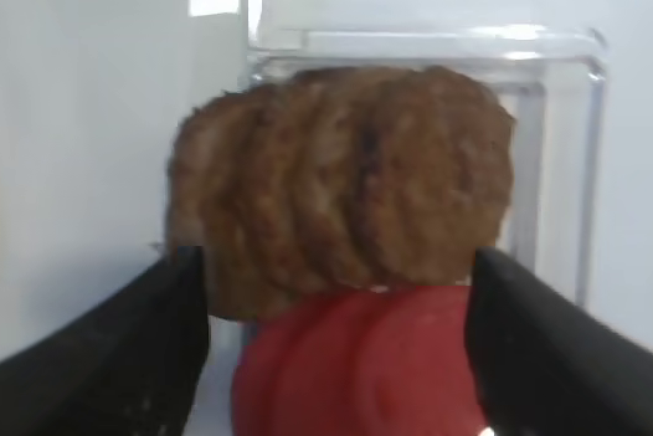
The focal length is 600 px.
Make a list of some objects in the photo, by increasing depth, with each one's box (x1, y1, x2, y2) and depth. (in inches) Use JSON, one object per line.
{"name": "brown meat patty", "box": [166, 86, 292, 320], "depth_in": 7.7}
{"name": "brown meat patty", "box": [238, 70, 344, 293], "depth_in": 8.1}
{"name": "brown meat patty", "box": [292, 67, 410, 288], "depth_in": 8.1}
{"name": "brown meat patty", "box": [351, 67, 513, 284], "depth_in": 9.0}

